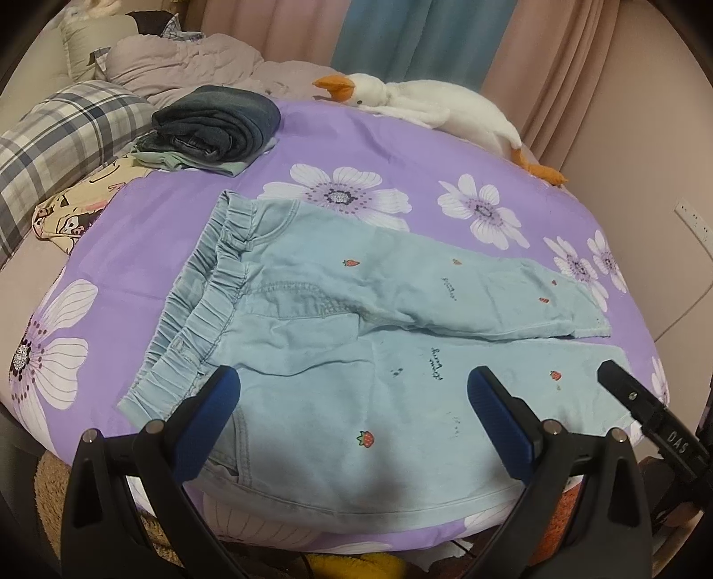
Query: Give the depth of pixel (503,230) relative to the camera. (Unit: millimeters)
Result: Approx. 499 mm
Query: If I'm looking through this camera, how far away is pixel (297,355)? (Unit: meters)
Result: Approx. 0.204 m
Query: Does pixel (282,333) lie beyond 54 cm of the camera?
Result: No
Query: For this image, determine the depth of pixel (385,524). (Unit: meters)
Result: Approx. 0.137 m
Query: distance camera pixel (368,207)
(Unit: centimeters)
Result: Approx. 40.8 cm
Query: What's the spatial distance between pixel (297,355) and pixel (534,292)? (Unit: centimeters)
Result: Approx. 34.2 cm
